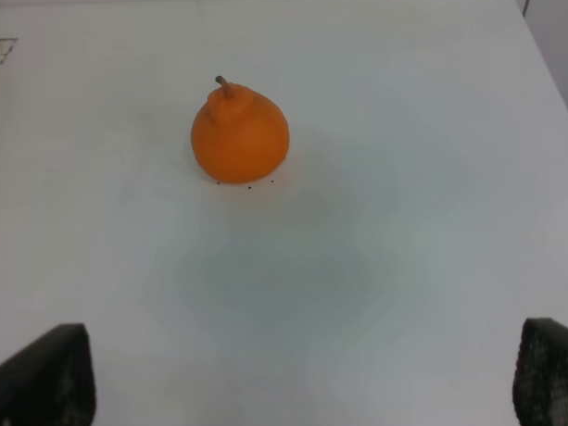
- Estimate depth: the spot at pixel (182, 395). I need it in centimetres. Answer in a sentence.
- It's roughly 37.0 cm from the lens.
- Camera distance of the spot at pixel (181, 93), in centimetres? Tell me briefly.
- About 58.8 cm.
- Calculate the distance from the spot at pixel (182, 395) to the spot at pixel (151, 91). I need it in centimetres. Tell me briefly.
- Just about 33.9 cm.
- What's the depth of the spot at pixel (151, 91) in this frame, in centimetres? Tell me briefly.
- Looks like 59.1 cm.
